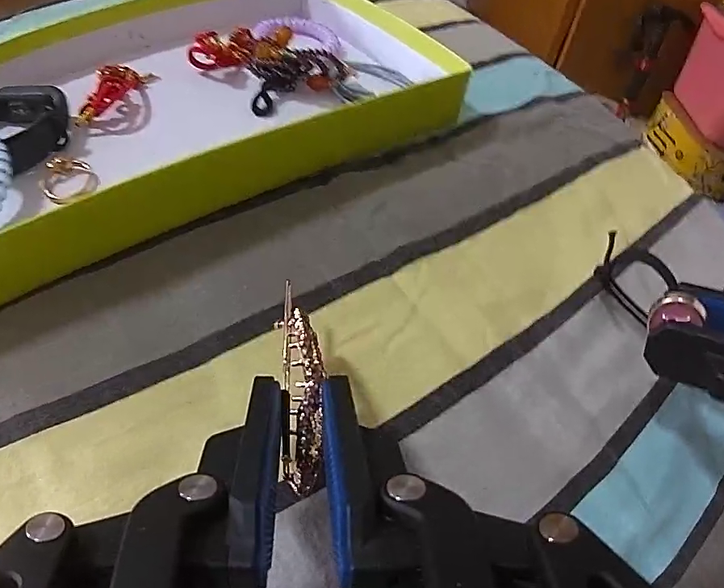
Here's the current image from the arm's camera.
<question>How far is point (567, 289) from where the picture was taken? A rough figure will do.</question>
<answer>19 cm.</answer>
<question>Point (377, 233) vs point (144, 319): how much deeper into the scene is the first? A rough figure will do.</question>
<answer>4 cm.</answer>
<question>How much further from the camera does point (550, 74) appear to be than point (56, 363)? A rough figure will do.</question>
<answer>16 cm.</answer>
